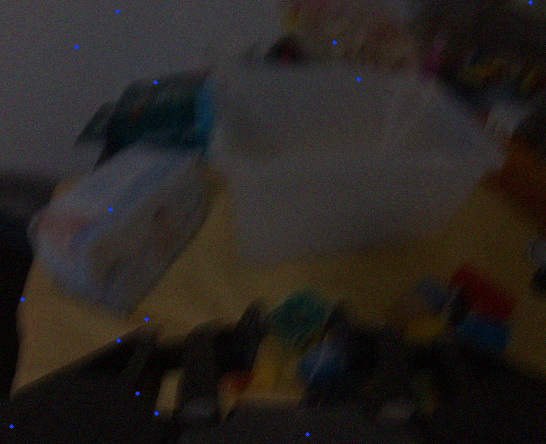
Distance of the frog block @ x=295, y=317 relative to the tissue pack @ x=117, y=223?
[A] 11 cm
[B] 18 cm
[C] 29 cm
[B] 18 cm
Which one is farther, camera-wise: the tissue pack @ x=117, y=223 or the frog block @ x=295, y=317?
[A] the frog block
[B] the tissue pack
[B] the tissue pack
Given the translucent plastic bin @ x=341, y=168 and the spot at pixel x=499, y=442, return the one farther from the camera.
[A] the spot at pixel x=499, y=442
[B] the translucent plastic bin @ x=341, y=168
[B] the translucent plastic bin @ x=341, y=168
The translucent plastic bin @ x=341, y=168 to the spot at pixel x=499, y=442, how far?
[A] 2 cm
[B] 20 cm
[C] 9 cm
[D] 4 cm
[B] 20 cm
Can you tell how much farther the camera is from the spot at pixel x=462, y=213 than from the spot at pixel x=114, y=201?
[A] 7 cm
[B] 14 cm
[B] 14 cm
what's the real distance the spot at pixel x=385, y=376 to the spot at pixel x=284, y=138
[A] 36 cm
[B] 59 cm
[A] 36 cm
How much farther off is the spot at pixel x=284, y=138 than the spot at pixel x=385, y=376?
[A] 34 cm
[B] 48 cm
[A] 34 cm
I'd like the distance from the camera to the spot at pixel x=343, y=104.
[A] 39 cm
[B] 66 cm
[A] 39 cm
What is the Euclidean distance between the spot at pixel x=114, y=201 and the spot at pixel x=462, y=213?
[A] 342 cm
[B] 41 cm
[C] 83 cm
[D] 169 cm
[B] 41 cm
